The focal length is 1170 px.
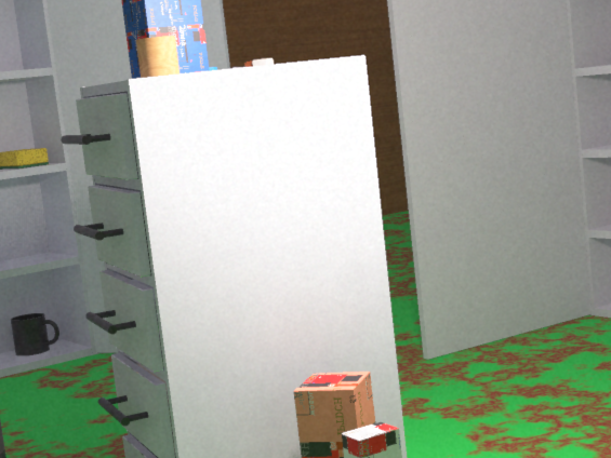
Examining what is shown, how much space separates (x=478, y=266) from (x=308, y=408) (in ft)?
3.410

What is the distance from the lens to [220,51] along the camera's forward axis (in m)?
2.434

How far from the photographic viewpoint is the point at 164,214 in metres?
1.346

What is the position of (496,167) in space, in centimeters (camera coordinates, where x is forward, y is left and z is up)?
(230.6, -37.8, 12.1)

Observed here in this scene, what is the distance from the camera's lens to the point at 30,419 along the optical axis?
84.82 inches

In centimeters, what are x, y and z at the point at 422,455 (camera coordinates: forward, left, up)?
(169.7, -17.0, -32.9)

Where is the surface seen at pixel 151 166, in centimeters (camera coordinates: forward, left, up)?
(133.6, 17.4, 7.0)

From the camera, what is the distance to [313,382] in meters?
1.345

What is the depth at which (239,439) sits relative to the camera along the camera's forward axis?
4.597 ft

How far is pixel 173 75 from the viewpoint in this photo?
133.8 centimetres

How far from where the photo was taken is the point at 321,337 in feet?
4.705

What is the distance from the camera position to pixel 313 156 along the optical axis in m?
1.412

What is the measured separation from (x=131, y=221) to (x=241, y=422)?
0.273 m

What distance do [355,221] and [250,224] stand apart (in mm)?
137

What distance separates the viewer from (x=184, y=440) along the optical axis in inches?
54.10
